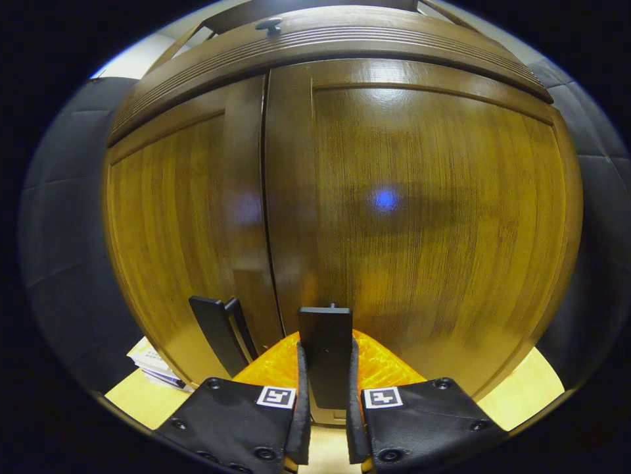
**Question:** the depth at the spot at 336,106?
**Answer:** 103 mm

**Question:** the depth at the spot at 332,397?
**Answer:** 116 mm

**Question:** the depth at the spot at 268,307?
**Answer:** 143 mm

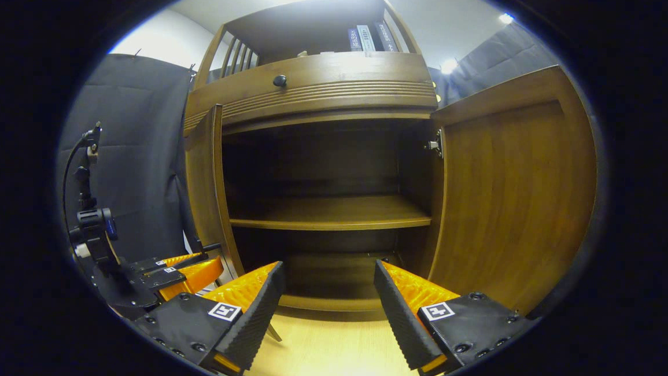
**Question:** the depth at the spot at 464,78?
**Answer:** 736 mm

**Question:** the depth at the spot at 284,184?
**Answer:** 710 mm

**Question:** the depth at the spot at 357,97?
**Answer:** 283 mm

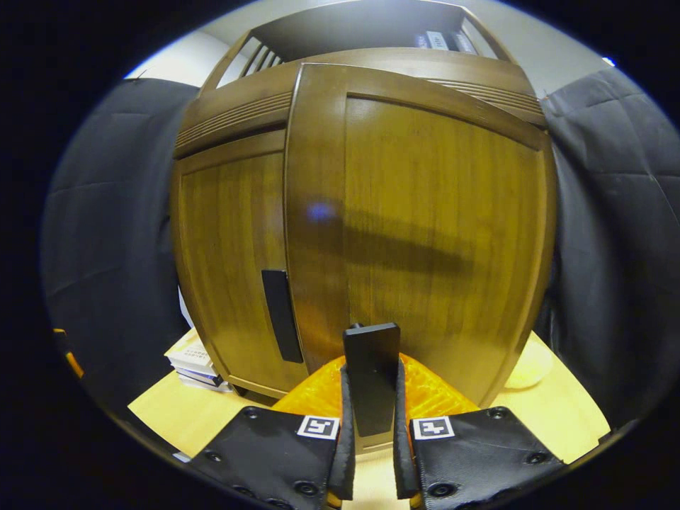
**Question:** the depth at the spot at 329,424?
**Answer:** 58 mm

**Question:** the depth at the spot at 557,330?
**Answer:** 594 mm

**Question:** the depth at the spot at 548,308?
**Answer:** 687 mm

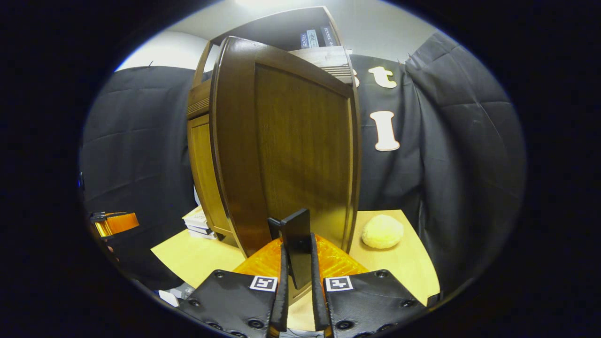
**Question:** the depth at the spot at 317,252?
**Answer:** 105 mm

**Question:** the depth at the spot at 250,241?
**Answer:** 143 mm

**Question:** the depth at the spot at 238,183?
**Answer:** 132 mm

